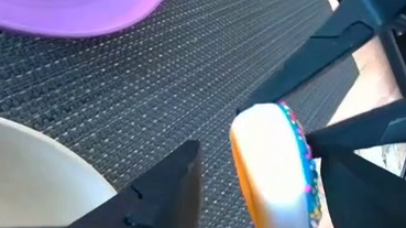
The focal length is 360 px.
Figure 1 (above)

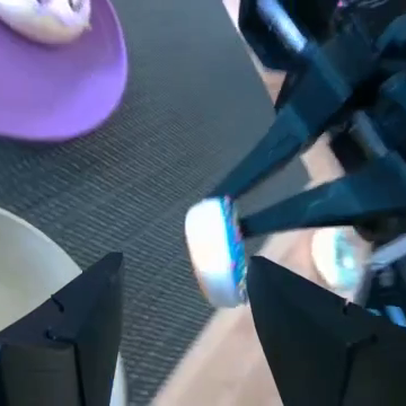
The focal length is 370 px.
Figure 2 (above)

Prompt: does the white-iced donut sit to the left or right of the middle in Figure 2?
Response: left

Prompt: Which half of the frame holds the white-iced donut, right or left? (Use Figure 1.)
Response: right

